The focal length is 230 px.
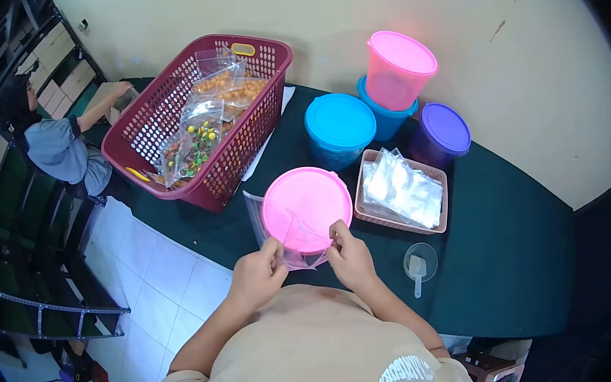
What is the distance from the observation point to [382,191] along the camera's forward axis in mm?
679

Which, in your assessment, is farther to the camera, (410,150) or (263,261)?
(410,150)

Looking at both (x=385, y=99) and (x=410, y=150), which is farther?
(x=410, y=150)

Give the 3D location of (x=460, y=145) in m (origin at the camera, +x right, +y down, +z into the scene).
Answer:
(0.528, -0.157, 0.618)

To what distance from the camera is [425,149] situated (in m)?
0.765

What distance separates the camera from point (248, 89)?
2.169 feet

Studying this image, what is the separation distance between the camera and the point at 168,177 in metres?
0.615

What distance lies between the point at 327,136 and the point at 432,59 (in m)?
0.403

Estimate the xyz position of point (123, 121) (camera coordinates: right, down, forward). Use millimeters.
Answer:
(-569, -225, 507)

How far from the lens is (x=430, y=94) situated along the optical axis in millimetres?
708

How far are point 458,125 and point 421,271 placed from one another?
1.689ft

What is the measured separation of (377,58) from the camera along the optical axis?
0.553 metres

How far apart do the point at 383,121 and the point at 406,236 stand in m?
0.431

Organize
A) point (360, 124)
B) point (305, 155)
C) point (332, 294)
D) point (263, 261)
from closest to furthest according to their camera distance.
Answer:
point (263, 261) < point (332, 294) < point (360, 124) < point (305, 155)

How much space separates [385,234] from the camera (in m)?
0.728

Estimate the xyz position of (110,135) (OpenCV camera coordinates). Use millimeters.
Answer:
(-582, -172, 469)

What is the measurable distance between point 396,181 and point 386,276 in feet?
1.015

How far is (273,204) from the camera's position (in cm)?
51.8

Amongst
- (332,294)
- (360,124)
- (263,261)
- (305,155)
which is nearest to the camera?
(263,261)

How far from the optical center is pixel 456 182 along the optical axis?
70.8 centimetres

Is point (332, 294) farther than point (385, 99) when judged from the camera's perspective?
No

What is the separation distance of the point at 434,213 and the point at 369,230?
0.238m

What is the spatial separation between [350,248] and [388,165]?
1.384ft
